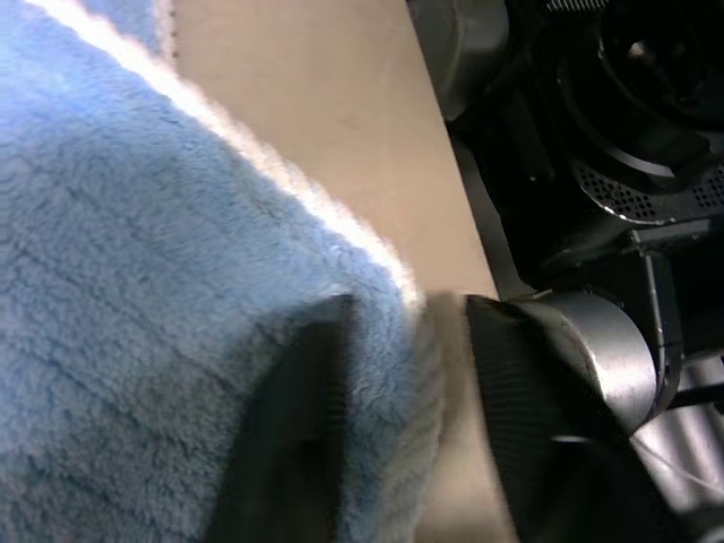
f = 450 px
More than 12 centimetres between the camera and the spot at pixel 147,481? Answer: No.
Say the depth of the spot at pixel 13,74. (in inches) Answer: The camera is 3.7 inches from the spot at pixel 13,74.
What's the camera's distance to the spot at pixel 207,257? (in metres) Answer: It's about 0.093 metres away.
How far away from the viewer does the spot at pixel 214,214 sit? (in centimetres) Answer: The camera is 9.8 centimetres from the spot at pixel 214,214.
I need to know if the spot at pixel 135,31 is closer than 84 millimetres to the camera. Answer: No.
